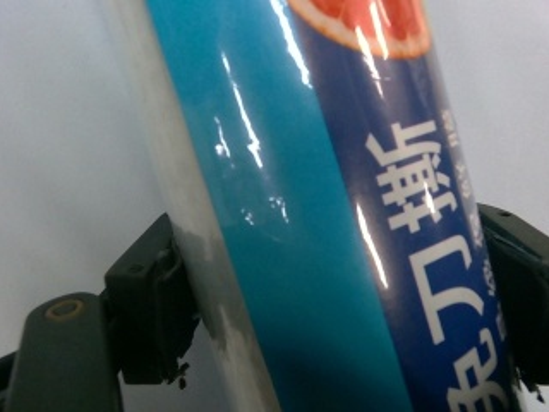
what is distance of the spot at pixel (222,234) to the camera
The spot at pixel (222,234) has a depth from the camera of 66 millimetres.
What's the range from the camera to the spot at pixel (45,256)?
Along the camera's viewing axis, the spot at pixel (45,256) is 116 millimetres out.
Tell me how far into the scene the spot at pixel (520,127) sits, measured from the camera.
The distance from the camera to the spot at pixel (520,127) is 126 millimetres.
Is the spot at pixel (64,167) less than 53 millimetres from the camera?
no
Between the spot at pixel (527,33) and the spot at pixel (412,356), which is further from where the shot was taken?
Comparing how far the spot at pixel (412,356) and the spot at pixel (527,33) are from the camera, the farther is the spot at pixel (527,33).
For the log: distance between the spot at pixel (520,127) and the spot at pixel (45,256)?
In the real scene, the spot at pixel (520,127) and the spot at pixel (45,256) are separated by 161 millimetres, point to point.
